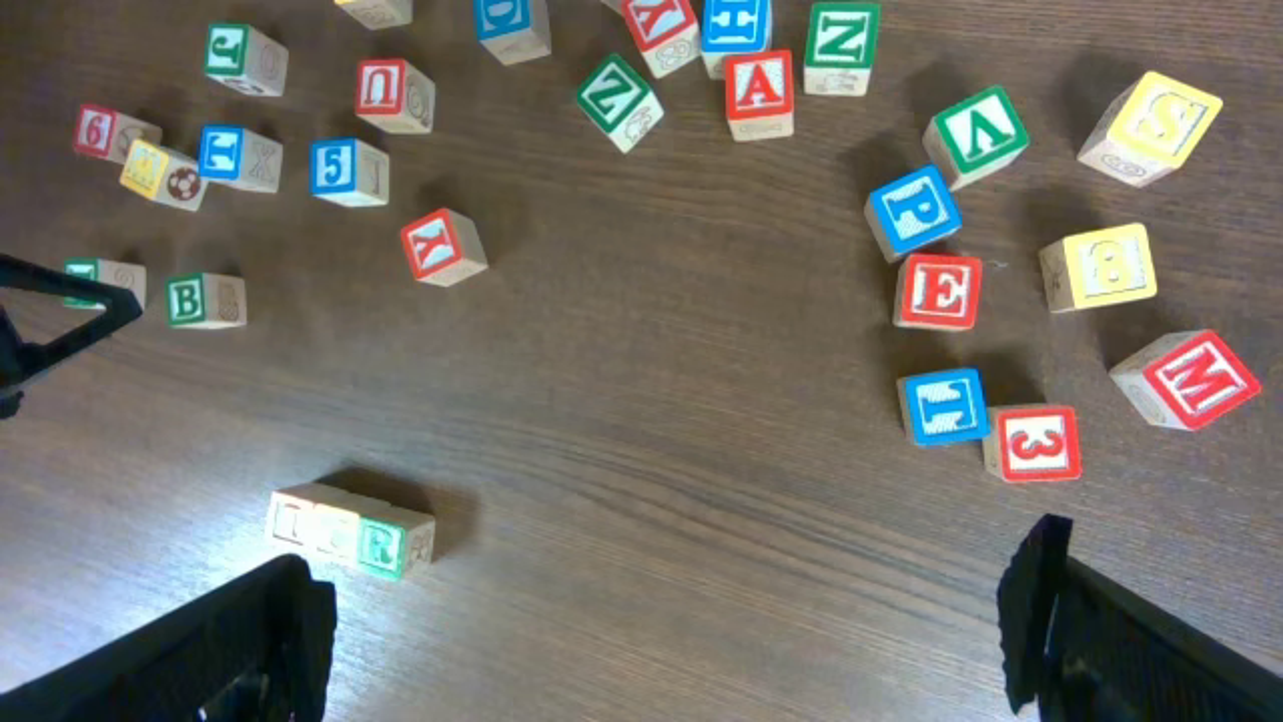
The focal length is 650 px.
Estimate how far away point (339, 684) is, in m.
0.395
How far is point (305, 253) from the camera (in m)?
0.399
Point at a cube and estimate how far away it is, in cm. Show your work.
Location: (758, 85)
Endpoints: (759, 53), (759, 139)
Apparent size = 139 - 53 = 86 px
Actual size: about 3.9 cm
Distance = focal length * actual size / apparent size = 650 * 3.9 / 86 = 29.5 cm
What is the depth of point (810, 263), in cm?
32.3
